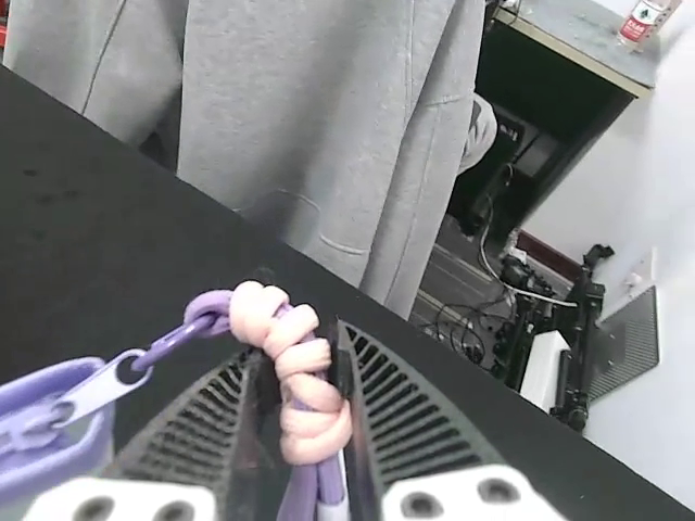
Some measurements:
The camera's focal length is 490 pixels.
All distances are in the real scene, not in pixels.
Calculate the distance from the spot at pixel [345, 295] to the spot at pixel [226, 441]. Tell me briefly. Somewhere around 33.5 centimetres.
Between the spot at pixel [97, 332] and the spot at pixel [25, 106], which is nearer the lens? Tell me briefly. The spot at pixel [97, 332], by the look of it.
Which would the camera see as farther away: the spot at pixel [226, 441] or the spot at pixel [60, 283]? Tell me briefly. It would be the spot at pixel [60, 283].
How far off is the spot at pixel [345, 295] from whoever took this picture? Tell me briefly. It's roughly 42.3 centimetres from the lens.
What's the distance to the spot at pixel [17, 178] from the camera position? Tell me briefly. Looks like 39.5 centimetres.
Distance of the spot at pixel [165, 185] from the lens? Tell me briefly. Close to 43.7 centimetres.
